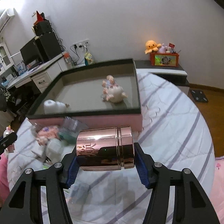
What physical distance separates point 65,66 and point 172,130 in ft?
4.767

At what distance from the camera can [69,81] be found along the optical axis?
379 millimetres

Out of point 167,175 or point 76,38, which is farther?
point 76,38

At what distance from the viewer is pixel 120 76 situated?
13.14 inches

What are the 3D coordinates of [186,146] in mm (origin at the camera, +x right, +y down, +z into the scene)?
(129, 56, 144)

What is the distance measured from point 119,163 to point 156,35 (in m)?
1.367

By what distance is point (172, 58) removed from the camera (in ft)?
2.977

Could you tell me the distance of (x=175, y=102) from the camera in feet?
0.708

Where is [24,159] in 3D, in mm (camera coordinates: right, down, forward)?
(-218, 115, 180)

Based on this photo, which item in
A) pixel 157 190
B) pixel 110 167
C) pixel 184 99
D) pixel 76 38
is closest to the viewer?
pixel 157 190

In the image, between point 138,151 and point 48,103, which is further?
point 48,103

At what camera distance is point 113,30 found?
98.5cm

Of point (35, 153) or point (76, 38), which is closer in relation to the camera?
point (35, 153)

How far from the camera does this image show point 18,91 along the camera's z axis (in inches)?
50.91

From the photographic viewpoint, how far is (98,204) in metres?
0.111

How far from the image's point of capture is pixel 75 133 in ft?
0.516

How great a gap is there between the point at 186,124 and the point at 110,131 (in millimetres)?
166

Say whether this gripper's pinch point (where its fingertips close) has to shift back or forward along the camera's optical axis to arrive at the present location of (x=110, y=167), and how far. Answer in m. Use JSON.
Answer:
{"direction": "back", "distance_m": 0.038}

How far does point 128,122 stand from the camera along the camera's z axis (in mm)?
172

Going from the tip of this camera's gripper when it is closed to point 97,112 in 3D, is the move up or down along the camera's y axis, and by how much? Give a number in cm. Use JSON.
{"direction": "up", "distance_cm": 4.4}

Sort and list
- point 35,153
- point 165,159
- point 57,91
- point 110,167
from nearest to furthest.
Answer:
point 110,167, point 165,159, point 35,153, point 57,91

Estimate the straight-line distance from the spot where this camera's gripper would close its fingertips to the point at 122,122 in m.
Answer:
0.059

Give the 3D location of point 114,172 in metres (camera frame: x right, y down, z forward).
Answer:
(0.005, 0.093, 0.144)

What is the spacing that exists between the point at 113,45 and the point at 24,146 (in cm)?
132.9

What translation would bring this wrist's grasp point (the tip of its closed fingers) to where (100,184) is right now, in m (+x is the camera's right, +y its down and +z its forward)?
(-0.013, 0.066, 0.006)

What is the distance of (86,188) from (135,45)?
1.367 meters

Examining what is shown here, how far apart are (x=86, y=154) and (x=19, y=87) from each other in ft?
6.918
